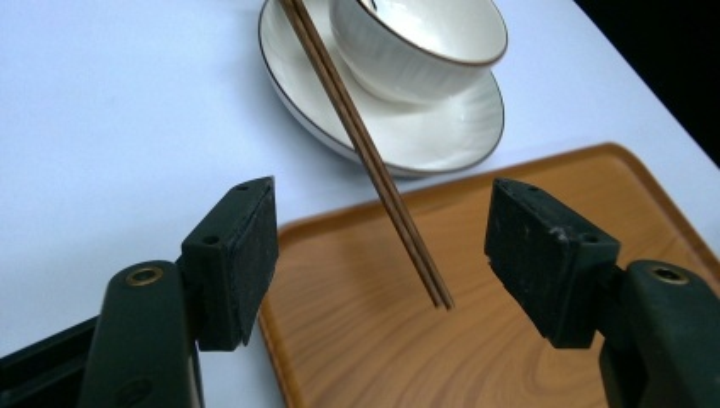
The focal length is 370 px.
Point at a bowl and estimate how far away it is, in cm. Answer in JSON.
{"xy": [388, 29], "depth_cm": 18.9}
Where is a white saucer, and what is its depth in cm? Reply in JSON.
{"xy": [433, 140], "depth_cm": 25.9}
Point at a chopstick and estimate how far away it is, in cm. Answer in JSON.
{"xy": [406, 225], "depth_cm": 18.1}
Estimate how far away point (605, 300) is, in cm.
7.2
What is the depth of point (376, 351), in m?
0.178
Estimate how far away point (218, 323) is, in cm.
7.3
